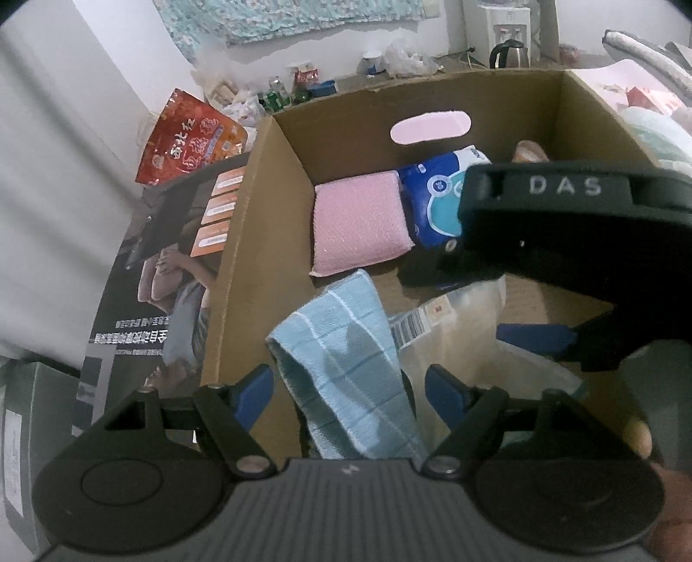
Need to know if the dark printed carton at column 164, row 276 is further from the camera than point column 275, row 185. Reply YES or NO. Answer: YES.
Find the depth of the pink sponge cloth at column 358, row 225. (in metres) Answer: The depth is 0.28 m.
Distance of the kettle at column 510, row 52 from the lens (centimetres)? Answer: About 99 cm from the camera.
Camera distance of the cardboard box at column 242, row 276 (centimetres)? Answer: The cardboard box at column 242, row 276 sits about 18 cm away.
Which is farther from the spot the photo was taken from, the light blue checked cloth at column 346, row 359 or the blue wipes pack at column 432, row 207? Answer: The blue wipes pack, by depth.
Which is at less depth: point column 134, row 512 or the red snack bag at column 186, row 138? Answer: It's point column 134, row 512.
